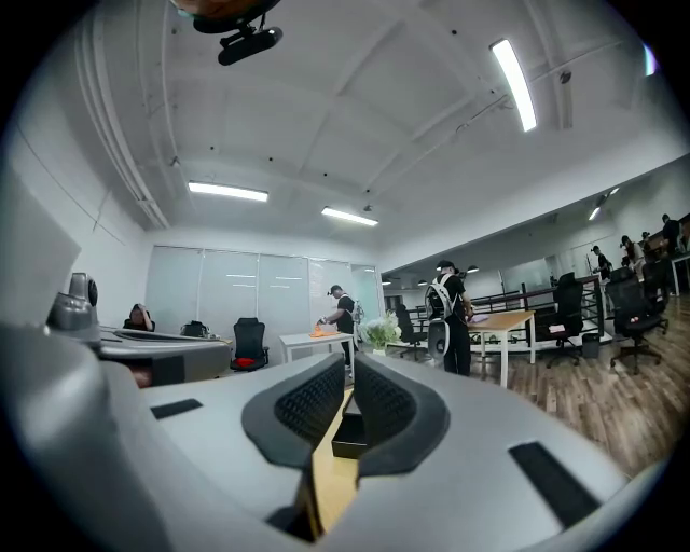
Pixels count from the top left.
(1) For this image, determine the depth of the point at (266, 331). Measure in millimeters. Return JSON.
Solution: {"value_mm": 2715}
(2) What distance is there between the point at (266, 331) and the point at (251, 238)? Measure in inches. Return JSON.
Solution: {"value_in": 72.5}
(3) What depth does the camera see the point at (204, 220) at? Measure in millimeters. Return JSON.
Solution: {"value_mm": 2502}
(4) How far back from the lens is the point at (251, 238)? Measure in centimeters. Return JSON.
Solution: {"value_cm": 297.7}
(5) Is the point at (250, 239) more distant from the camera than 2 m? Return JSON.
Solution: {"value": true}
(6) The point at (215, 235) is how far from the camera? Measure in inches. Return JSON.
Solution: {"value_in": 102.1}
